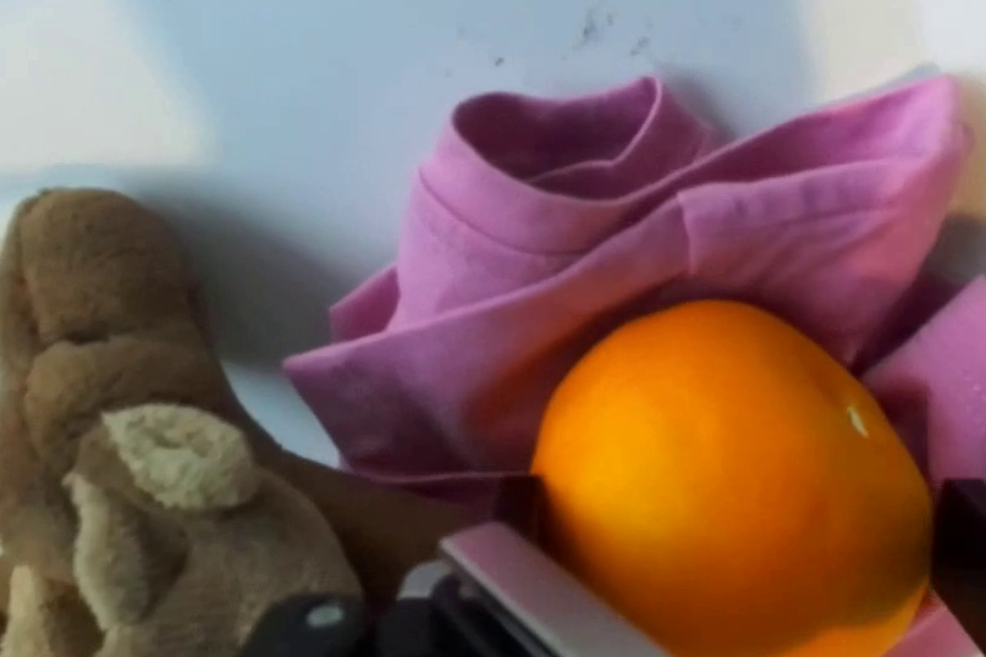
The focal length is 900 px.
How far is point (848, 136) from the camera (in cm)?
16.3
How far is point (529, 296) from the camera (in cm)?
15.2
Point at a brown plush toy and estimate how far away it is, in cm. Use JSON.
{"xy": [194, 536], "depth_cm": 14.1}
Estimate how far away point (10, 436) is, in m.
0.154
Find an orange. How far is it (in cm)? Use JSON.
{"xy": [726, 489], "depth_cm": 13.9}
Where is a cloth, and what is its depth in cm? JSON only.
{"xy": [573, 231], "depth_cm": 14.9}
